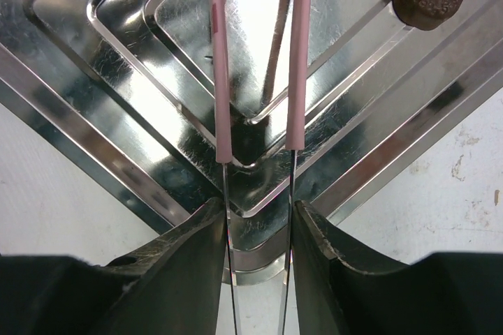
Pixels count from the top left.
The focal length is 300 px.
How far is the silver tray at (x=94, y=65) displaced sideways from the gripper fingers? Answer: left 93 mm
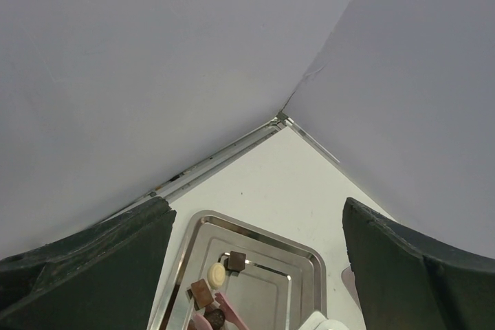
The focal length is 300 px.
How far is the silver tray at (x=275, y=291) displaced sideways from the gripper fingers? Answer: right 22 mm
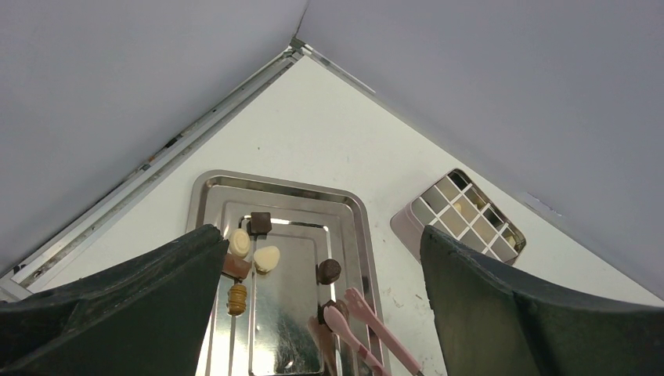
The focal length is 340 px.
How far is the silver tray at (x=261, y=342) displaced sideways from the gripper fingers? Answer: left 73 mm
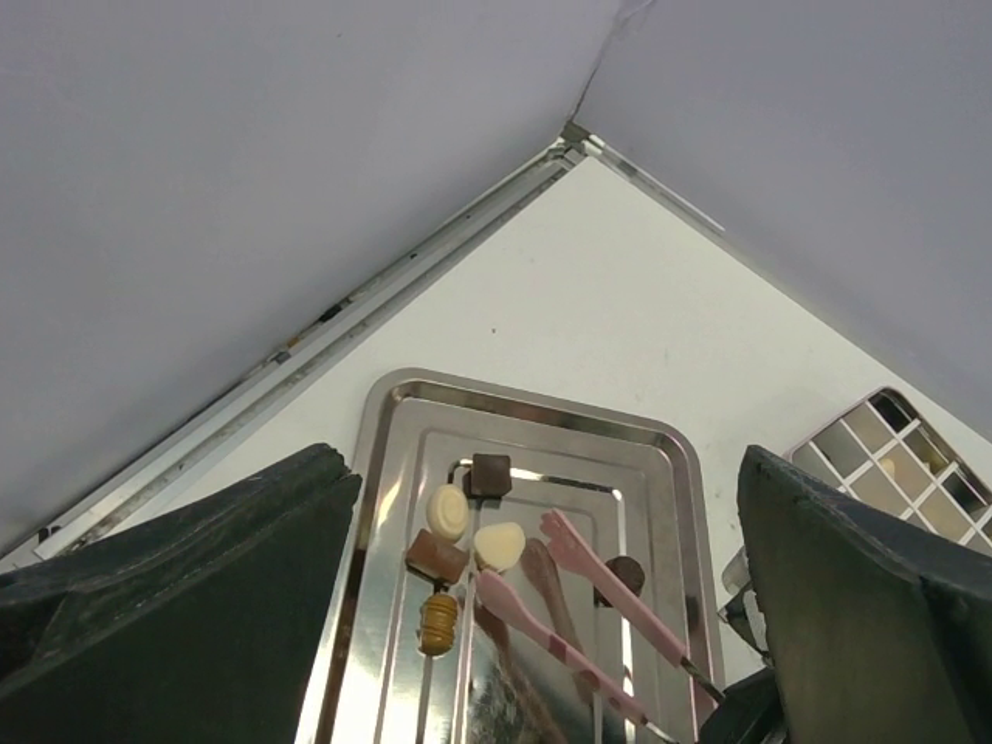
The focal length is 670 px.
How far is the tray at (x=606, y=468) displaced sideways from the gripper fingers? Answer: right 38 mm
